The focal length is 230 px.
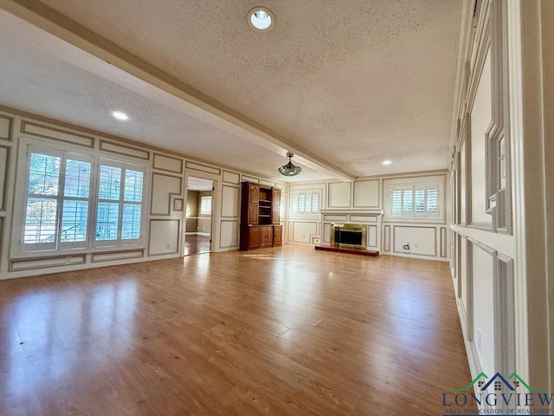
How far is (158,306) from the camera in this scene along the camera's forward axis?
8.75 ft

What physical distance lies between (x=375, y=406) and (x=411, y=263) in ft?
16.7

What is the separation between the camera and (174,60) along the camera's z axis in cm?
213

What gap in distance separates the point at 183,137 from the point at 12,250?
312cm

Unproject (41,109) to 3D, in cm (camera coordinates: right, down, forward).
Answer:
(-354, -147, 341)

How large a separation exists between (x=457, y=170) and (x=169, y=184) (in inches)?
217

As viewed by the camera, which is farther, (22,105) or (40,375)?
(22,105)

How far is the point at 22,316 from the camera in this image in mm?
2312

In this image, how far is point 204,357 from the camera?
1.74 metres

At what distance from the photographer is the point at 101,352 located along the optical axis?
1.78 m

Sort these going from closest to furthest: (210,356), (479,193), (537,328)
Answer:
(537,328) → (479,193) → (210,356)

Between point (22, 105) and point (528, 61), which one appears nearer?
point (528, 61)

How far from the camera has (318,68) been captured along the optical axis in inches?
85.8

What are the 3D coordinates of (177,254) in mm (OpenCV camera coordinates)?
(-2484, 1161, 5699)

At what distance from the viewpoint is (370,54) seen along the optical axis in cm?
198

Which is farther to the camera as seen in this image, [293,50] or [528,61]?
[293,50]

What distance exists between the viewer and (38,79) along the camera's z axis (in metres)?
2.58

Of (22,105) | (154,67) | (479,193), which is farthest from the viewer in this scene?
(22,105)

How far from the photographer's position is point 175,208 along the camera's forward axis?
18.4 ft

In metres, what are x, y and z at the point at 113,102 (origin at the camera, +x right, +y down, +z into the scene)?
(-2.20, -1.42, 3.07)

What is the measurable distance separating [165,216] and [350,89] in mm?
4760

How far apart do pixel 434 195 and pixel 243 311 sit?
6268mm

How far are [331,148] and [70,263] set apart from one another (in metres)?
5.36
